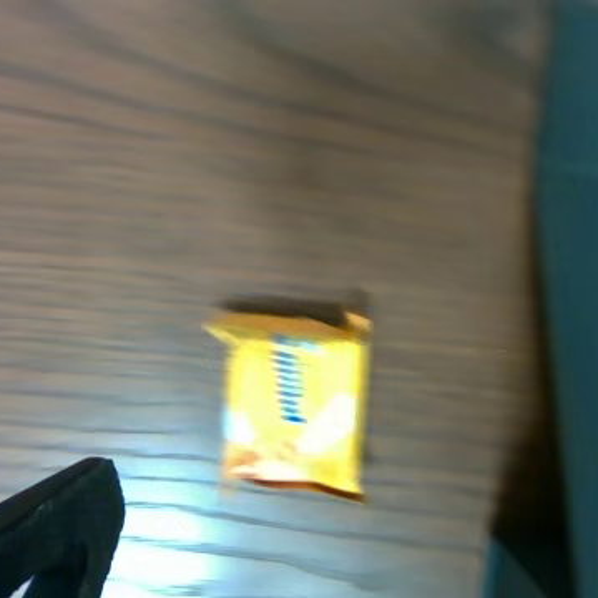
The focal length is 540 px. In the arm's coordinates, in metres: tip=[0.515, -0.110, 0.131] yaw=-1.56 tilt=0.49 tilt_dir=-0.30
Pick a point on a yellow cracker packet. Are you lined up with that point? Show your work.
Yellow cracker packet: pixel (296, 382)
Where the gripper would land: (315, 391)
Error right in the picture ≈ -0.007 m
Error up in the picture ≈ 0.003 m
Picture right, in the arm's axes = (cos(yaw), sin(yaw)) = (cos(-1.56), sin(-1.56)) = (0.011, -1.000)
Picture up, in the arm's axes = (-sin(yaw), cos(yaw)) = (1.000, 0.011)
Move = error right × picture right + error up × picture up = -0.007 × (0.011, -1.000) + 0.003 × (1.000, 0.011) = (0.003, 0.007) m
Goal = tip + move = (0.515, -0.110) + (0.003, 0.007) = (0.518, -0.103) m
Distance to move = √(0.003² + 0.007²) = 0.008 m
Lined up (within 0.02 m)? 0.008 < 0.02, so yes
